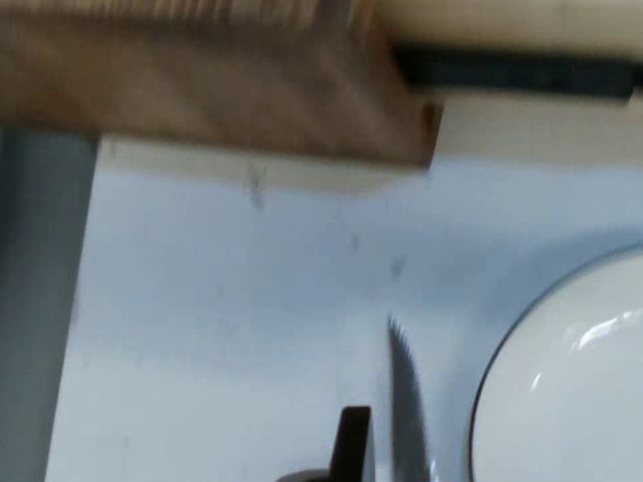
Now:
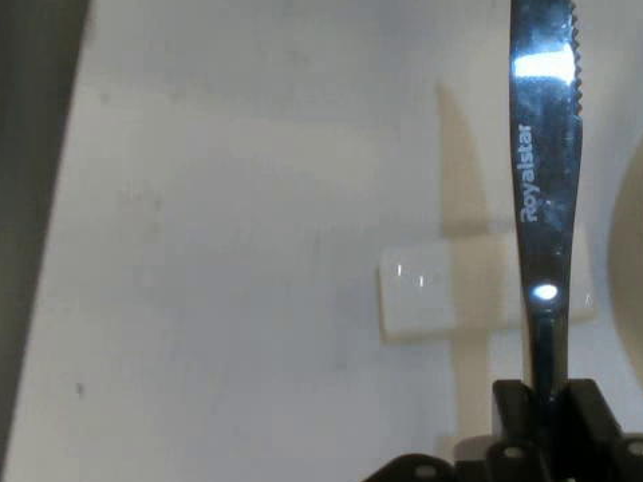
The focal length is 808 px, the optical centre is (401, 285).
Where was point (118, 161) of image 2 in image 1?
[87, 437]
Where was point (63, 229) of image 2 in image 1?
out of view
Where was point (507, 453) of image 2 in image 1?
on the gripper
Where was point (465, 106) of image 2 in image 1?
[344, 380]
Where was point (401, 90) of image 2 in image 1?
[296, 369]
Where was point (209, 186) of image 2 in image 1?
[156, 455]
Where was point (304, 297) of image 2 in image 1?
out of view
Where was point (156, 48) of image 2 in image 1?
[114, 345]
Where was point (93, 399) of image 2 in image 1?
out of view
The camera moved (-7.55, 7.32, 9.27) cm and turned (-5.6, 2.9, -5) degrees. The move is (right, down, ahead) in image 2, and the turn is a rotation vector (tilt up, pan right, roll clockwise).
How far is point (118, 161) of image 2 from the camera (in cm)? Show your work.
In image 1: (87, 437)
Lens distortion: small
Corrected for the turn = (87, 437) rotated by (5.6, -2.9, 5) degrees = (34, 329)
Parallax in y = 329 - 161 = 168 px
Pixels from centre = 329 - 285 = 44 px
Depth = (focal length * move down - pixels from centre * move ahead) / parallax = (808 * 7.32 - 44 * 9.27) / 168 = (5914.56 - 407.88) / 168 = 5506.68 / 168 = 32.8 cm
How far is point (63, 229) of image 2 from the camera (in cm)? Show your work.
In image 1: out of view, so can't triangulate
Depth by eye ~ 32.7 cm
